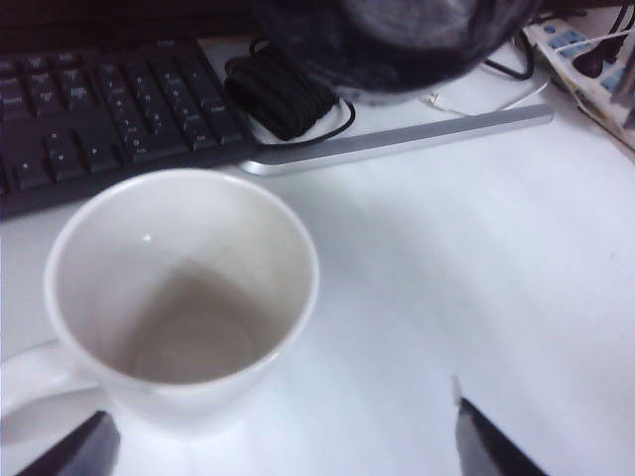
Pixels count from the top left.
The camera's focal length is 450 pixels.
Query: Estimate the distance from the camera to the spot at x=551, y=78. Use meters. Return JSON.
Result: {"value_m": 0.485}
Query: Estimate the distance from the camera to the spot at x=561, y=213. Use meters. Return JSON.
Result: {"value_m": 0.378}
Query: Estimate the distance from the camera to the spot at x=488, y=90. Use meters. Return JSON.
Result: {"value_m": 0.450}
